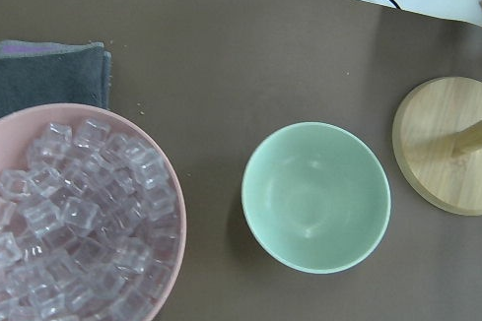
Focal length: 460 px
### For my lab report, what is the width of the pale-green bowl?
I'd put it at 13.3 cm.

